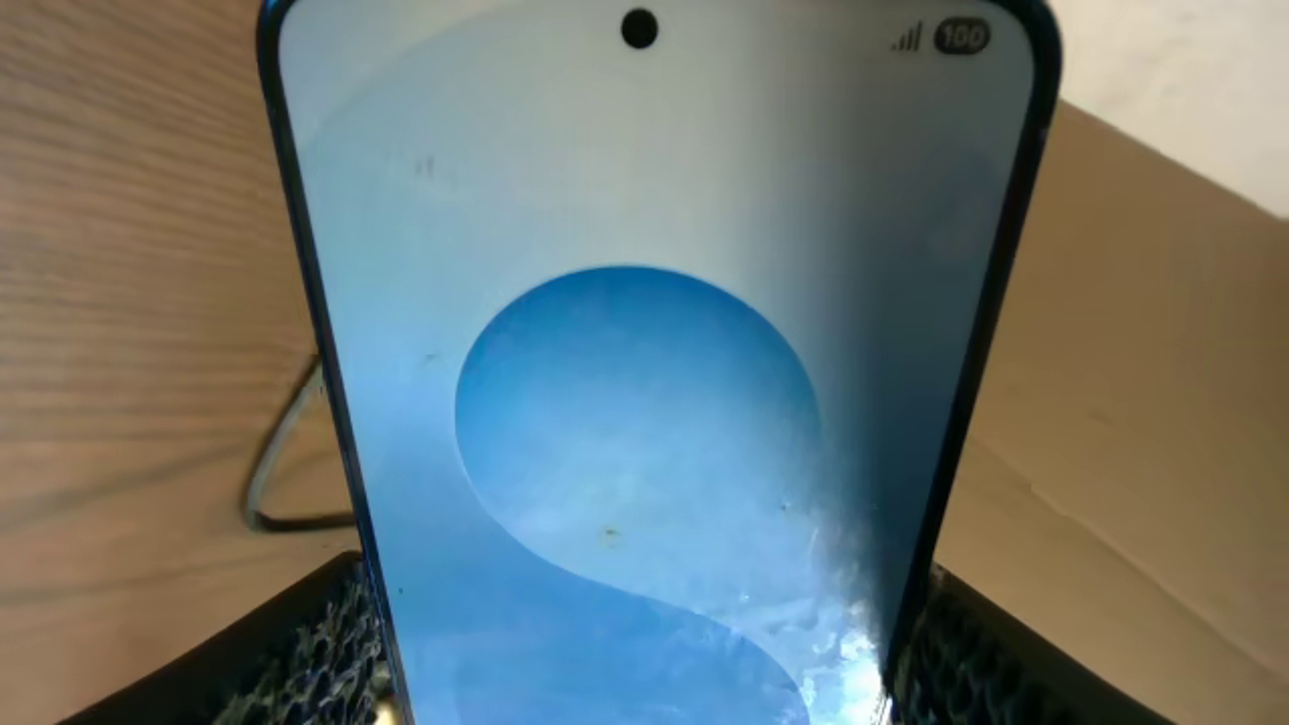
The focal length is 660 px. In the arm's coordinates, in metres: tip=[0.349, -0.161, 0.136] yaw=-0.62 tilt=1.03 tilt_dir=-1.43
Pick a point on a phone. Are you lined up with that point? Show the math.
Phone: at (659, 204)
Going straight down, the gripper lands at: (643, 594)
Error right in the picture ≈ 0.025 m
Error up in the picture ≈ 0.049 m
Picture right, in the arm's axes = (cos(yaw), sin(yaw)) = (cos(-0.62), sin(-0.62)) = (0.814, -0.581)
Picture up, in the arm's axes = (-sin(yaw), cos(yaw)) = (0.581, 0.814)
Move = error right * picture right + error up * picture up = 0.025 * (0.814, -0.581) + 0.049 * (0.581, 0.814) = (0.049, 0.025) m
Target = tip + move = (0.349, -0.161) + (0.049, 0.025) = (0.398, -0.136) m
Length of the move = sqrt(0.049^2 + 0.025^2) = 0.055 m
Lined up (within 0.02 m)? 0.055 >= 0.02, so no
